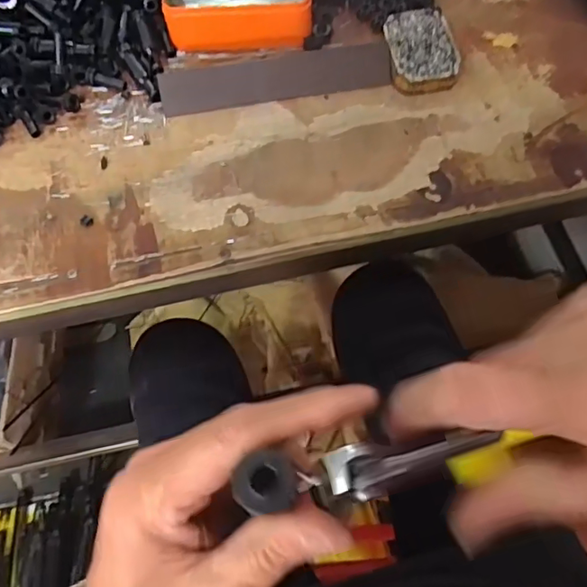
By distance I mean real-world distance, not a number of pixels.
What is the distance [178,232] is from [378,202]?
17.1 centimetres

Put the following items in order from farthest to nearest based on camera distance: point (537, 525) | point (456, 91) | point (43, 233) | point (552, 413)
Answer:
point (456, 91) → point (43, 233) → point (537, 525) → point (552, 413)

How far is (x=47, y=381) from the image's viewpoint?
1.02 m

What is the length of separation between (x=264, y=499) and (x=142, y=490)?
1.73 inches

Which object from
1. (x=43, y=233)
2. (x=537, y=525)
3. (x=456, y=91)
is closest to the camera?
(x=537, y=525)

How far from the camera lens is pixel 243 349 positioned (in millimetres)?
1162

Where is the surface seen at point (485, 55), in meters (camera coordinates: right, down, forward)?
(0.182, -0.226, 0.516)

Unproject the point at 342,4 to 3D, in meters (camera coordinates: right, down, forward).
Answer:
(0.050, -0.297, 0.552)

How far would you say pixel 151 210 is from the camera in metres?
0.47

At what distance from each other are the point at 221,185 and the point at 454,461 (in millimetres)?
337

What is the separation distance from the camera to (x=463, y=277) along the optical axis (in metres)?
1.14

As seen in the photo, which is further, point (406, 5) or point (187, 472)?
point (406, 5)

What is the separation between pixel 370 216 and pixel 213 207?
5.29 inches

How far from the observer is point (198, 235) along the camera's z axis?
0.45m

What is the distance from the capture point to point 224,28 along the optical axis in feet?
1.73

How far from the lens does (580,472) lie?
0.605ft

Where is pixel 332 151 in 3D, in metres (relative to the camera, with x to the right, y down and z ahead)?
(0.035, -0.128, 0.488)

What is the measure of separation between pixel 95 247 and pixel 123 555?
317mm

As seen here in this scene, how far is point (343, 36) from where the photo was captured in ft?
1.75

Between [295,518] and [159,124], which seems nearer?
[295,518]

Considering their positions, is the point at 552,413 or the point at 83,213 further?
the point at 83,213

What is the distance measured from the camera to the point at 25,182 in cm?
48.2

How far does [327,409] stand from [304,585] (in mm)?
409
